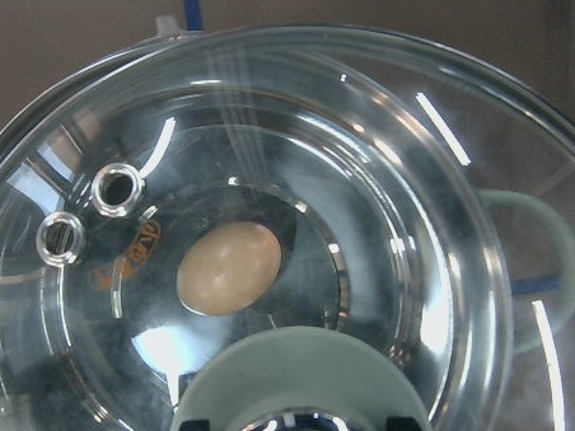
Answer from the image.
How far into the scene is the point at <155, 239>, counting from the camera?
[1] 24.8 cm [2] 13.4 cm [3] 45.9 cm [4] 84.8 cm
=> 1
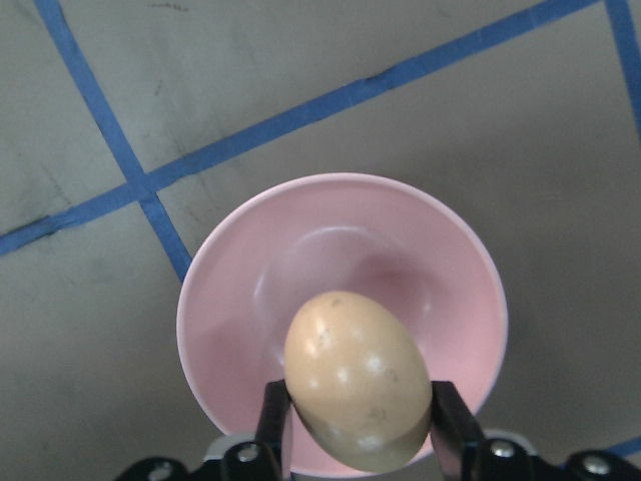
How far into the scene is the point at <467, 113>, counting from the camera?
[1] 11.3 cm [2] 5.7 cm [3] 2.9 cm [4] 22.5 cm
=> 4
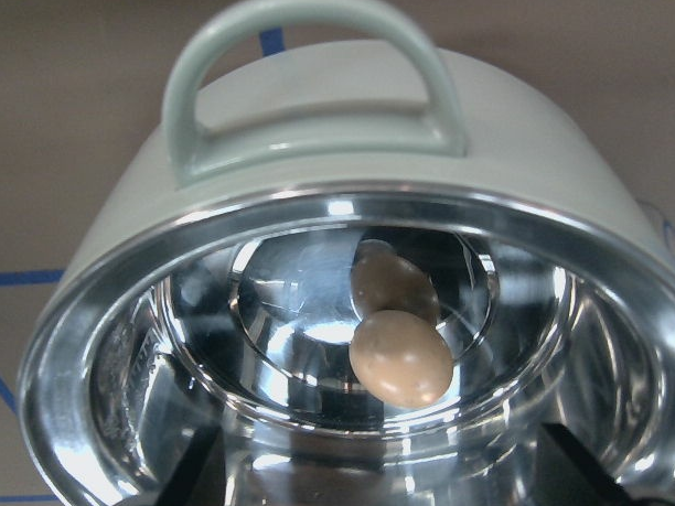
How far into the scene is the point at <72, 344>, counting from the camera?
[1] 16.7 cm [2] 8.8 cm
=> 1
